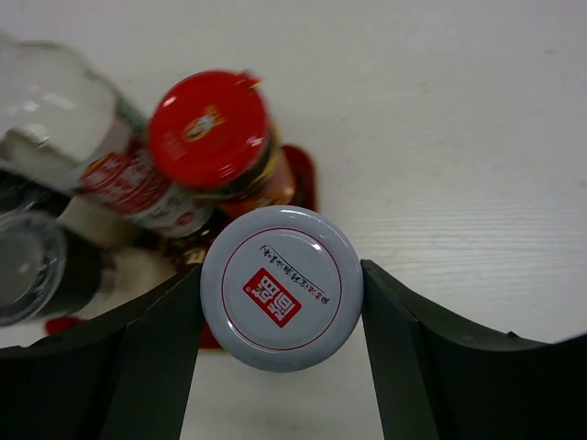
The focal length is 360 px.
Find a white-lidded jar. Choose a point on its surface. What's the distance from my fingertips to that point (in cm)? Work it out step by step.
Where the fingertips would meet: pixel (282, 270), depth ≈ 14.9 cm
White-lidded jar: pixel (281, 287), depth ≈ 12.3 cm
Ahead = object depth − fingertip depth = 12.3 − 14.9 = -2.6 cm
Right of the fingertips ≈ 0.0 cm
Down from the fingertips ≈ 0.2 cm
Distance = √(ahead² + right² + down²) = √((-2.6)² + 0.0² + 0.2²) = 2.6 cm
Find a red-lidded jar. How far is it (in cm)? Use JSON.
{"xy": [208, 128], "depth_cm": 18.4}
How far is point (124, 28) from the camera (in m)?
0.41
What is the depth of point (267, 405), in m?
0.27
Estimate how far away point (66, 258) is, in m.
0.19
